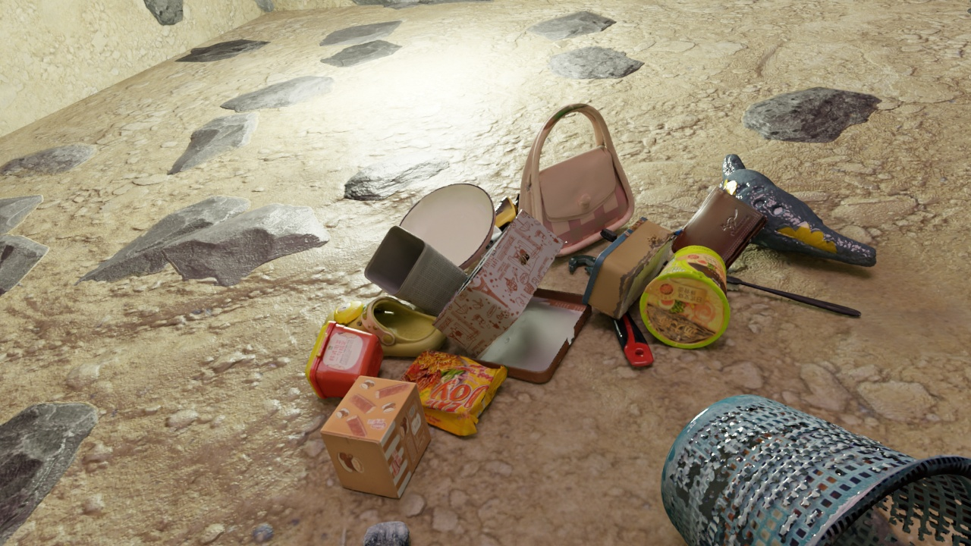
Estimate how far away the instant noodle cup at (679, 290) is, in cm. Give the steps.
Opposite edges: (686, 246), (686, 349)
Physical span ≈ 13.7 cm
Span in the image = 349 - 246 = 103 px
Focal length ≈ 700 px
Depth = focal length × physical span / span in the image = 700 × 13.7 / 103 = 93.1 cm
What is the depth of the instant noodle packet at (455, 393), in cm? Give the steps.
Opposite edges: (406, 370), (490, 403)
Physical span ≈ 11.4 cm
Span in the image = √((490 - 406)² + (403 - 370)²) = 90 px
Depth = focal length × physical span / span in the image = 700 × 11.4 / 90 = 88.7 cm
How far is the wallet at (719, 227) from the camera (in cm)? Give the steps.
Opposite edges: (723, 188), (674, 251)
Physical span ≈ 11.9 cm
Span in the image = √((723 - 674)² + (251 - 188)²) = 80 px
Depth = focal length × physical span / span in the image = 700 × 11.9 / 80 = 104.1 cm
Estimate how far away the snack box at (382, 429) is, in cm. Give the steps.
Opposite edges: (375, 377), (375, 495)
Physical span ≈ 13.4 cm
Span in the image = 495 - 377 = 118 px
Depth = focal length × physical span / span in the image = 700 × 13.4 / 118 = 79.5 cm
